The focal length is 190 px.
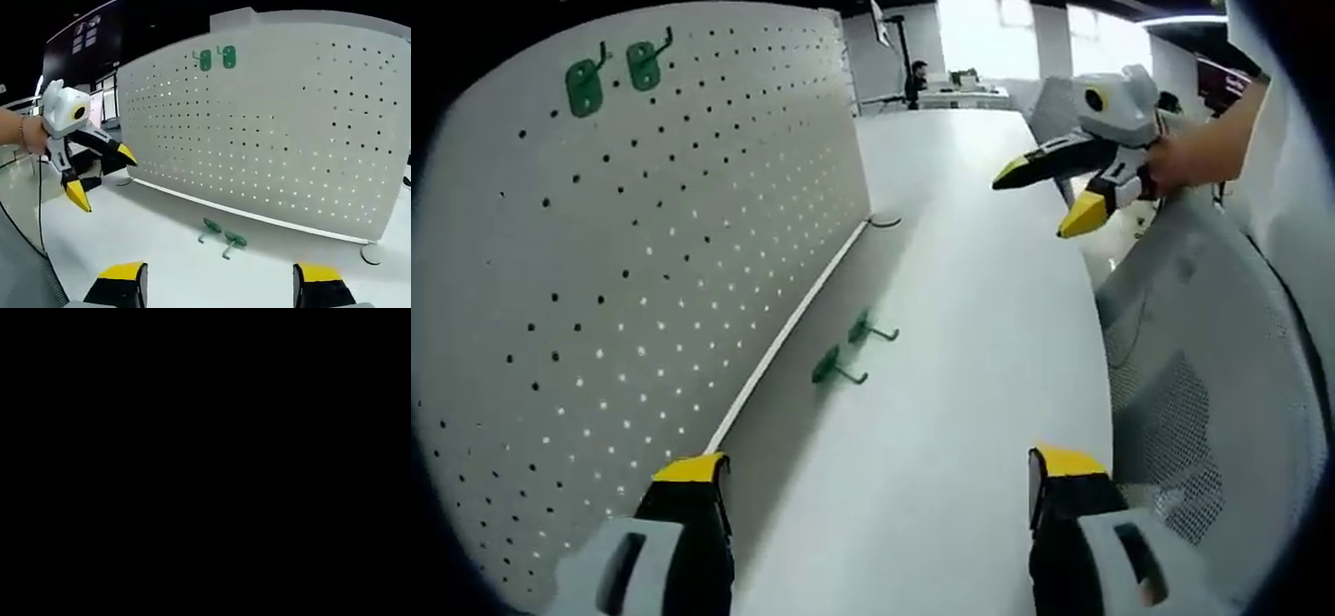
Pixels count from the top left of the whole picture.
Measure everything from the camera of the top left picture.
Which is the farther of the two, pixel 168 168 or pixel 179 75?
pixel 168 168

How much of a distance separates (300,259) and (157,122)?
429 millimetres

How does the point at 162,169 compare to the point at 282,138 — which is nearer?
the point at 282,138

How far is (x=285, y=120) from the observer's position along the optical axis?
0.288 metres

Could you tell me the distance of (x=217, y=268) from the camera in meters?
0.244

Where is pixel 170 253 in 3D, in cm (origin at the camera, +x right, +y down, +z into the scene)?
(-6.1, 16.4, 28.1)

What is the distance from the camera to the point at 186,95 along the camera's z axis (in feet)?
1.284

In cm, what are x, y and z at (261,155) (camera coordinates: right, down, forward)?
(9.9, 0.2, 32.9)

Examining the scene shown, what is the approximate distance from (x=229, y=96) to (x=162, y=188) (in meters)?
0.326

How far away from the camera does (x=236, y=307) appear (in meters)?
0.174

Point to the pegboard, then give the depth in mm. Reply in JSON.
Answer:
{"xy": [278, 136], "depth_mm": 302}

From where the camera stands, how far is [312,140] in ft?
0.882

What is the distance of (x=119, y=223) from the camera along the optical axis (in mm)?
366

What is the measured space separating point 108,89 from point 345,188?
20.971 ft

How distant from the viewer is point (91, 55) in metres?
0.636

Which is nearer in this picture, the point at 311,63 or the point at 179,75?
the point at 311,63

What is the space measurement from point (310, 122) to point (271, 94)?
78 millimetres

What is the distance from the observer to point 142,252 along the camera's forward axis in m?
0.282
